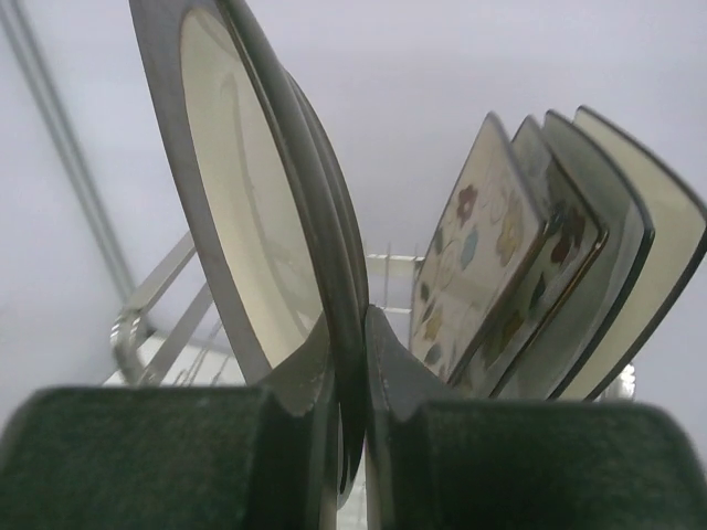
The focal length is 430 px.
1. What depth does the camera see the spot at x=484, y=84 at? Report lengths in centimeters. Round it. Just the number.
48
2. Between the spot at x=631, y=215 and the spot at x=517, y=357, what's closest to the camera?
spot at x=631, y=215
3. The spot at x=176, y=269 from the spot at x=685, y=352, distance? Report lengths in centimeters. Round it. Just the number.
64
4. Can you tell me which is farther away, the spot at x=108, y=152 or the spot at x=637, y=288?
spot at x=108, y=152
5. What's the as-the-crow-flies distance from the spot at x=108, y=152 to the spot at x=484, y=84? Report lengths in centimeters. Round it. Just the number.
59
6. Where along the depth axis is the spot at x=685, y=352, counting from the camera? Report lengths in centimeters. Round it. Just the number.
57
